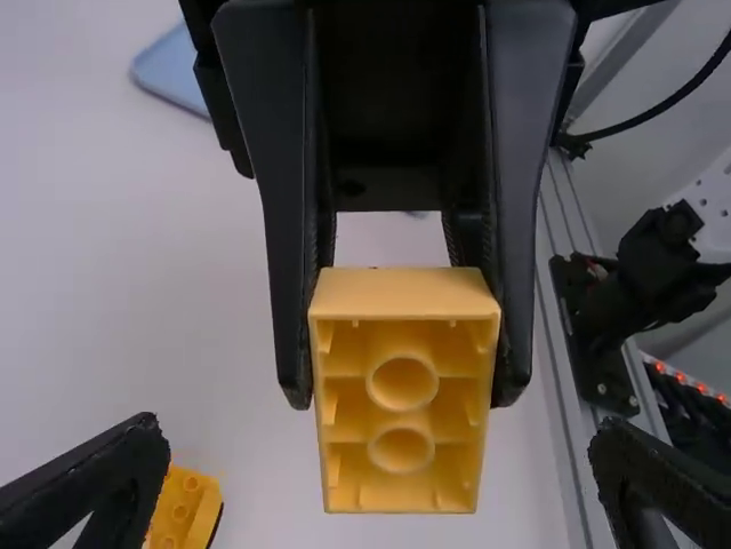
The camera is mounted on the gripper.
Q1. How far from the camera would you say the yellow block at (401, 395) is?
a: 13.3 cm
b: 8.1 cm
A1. b: 8.1 cm

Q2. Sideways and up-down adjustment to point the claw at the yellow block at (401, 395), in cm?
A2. 0.4 cm to the right, 1.8 cm up

